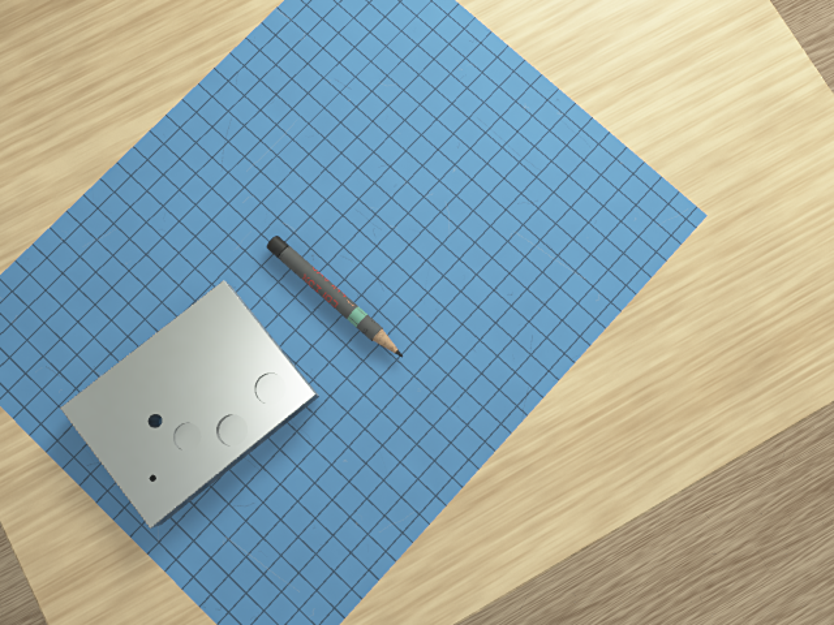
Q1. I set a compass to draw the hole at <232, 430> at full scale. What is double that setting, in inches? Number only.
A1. 0.9

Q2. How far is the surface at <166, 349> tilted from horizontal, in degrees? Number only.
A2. 0

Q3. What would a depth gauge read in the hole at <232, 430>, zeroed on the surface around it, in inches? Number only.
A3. 0.3

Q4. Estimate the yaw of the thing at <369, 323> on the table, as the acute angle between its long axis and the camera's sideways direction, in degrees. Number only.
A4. 41

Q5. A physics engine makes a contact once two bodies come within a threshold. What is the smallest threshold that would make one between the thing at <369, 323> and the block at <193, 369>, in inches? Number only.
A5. 1.5

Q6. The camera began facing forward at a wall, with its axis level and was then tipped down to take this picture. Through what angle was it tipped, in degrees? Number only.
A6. 81

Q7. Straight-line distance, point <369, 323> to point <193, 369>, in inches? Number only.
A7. 5.1

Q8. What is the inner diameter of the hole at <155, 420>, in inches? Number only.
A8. 0.4

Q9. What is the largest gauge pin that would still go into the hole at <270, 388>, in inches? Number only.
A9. 0.9

